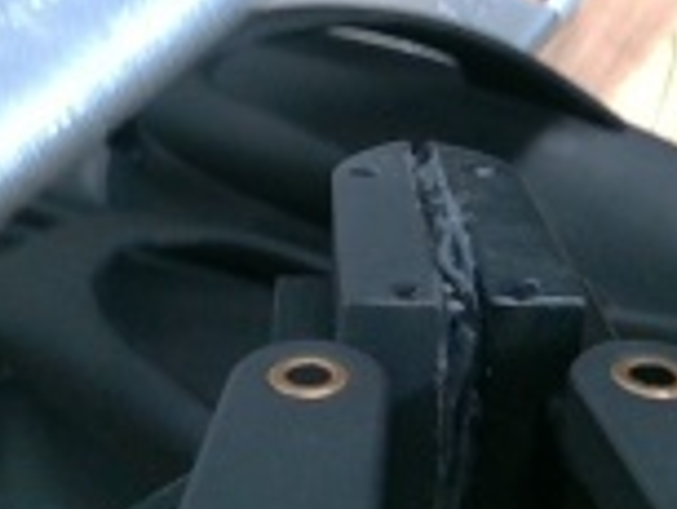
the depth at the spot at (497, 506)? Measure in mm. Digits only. 87
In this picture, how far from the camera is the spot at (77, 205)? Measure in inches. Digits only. 11.4
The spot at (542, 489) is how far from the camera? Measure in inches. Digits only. 3.4
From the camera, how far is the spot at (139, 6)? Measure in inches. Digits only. 4.9
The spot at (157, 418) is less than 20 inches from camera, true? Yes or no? yes
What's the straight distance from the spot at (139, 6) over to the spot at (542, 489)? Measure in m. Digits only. 0.078
